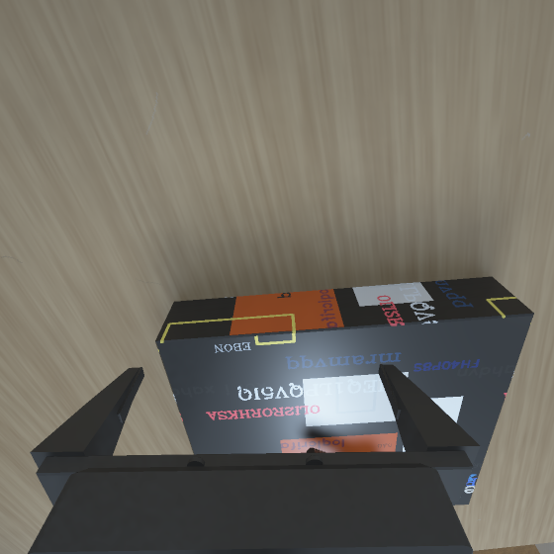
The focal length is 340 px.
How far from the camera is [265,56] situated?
0.138m

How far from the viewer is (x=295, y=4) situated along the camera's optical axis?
13.0cm

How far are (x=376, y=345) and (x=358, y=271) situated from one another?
0.043 metres

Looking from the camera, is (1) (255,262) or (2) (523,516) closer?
(1) (255,262)

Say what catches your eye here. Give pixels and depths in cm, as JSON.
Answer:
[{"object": "box", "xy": [331, 361], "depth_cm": 17.0}]

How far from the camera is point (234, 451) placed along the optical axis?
205 millimetres

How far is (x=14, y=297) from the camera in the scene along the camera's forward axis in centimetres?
19.4

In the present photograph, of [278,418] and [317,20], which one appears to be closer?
[317,20]

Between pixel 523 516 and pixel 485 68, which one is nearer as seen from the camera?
pixel 485 68

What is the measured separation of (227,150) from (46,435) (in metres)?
0.253

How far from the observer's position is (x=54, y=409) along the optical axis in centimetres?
24.0

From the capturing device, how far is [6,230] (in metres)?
0.174

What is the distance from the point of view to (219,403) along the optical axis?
18.4cm

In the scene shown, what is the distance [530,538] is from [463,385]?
296 millimetres

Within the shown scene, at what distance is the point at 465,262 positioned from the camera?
184 millimetres

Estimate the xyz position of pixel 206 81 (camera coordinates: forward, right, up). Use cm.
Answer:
(14.2, -3.0, 8.2)

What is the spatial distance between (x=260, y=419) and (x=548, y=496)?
291 millimetres

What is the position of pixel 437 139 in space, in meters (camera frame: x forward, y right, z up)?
(0.154, 0.073, 0.062)
